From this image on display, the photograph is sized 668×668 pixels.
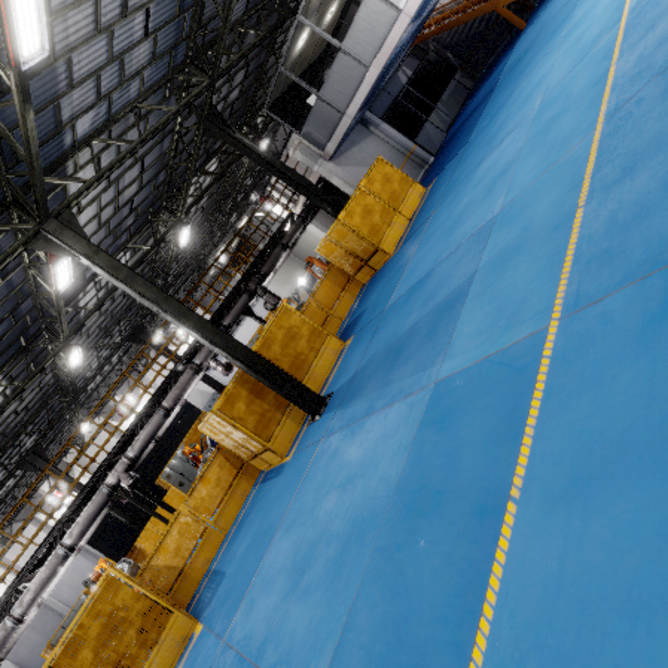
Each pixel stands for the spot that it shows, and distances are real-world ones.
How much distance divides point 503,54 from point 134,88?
17.9 metres

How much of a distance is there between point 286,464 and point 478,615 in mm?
8321

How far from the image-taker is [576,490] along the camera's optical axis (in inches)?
142

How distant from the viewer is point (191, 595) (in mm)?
11841

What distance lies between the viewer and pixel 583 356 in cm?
444

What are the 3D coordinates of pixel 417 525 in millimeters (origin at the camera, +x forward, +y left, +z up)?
(5060, -823, -1968)

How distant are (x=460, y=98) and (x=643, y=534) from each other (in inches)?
1039

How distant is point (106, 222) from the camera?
16516 mm

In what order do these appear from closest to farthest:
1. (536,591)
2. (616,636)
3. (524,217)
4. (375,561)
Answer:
1. (616,636)
2. (536,591)
3. (375,561)
4. (524,217)

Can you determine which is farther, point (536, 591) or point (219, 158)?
point (219, 158)

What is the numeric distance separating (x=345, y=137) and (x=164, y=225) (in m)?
9.35

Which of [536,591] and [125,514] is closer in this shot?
[536,591]

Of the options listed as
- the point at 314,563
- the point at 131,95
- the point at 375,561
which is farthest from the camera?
the point at 131,95

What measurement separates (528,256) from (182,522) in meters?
10.7

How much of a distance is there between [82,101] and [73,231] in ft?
10.9

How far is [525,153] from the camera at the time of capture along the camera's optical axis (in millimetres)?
9801

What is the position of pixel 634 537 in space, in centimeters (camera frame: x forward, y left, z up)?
(302, -174, -119)

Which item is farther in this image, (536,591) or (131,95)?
(131,95)

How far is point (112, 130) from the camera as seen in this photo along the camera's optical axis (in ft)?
43.3

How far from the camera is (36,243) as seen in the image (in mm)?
10480

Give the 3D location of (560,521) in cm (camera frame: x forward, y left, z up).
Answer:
(355, -156, -131)

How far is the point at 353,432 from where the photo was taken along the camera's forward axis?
28.5ft

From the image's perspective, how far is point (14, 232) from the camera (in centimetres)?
1169
